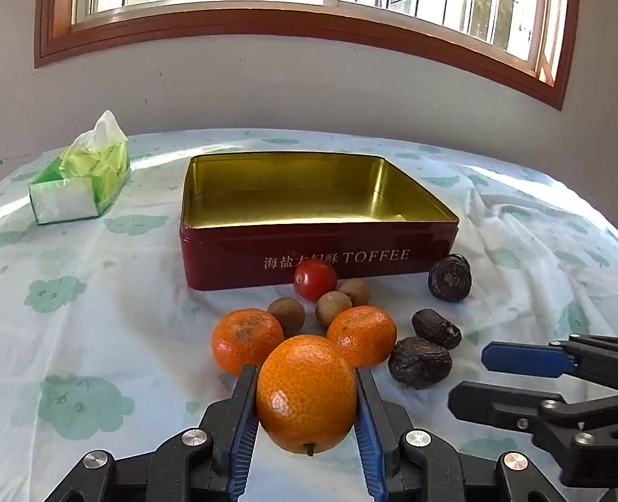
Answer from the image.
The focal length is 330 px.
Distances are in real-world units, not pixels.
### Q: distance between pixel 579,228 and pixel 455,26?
~784mm.

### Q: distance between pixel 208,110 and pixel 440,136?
~606mm.

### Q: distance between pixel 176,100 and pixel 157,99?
~49mm.

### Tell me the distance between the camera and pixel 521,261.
~335mm.

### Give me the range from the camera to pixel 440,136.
~832mm.

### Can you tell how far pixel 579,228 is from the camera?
~490mm.

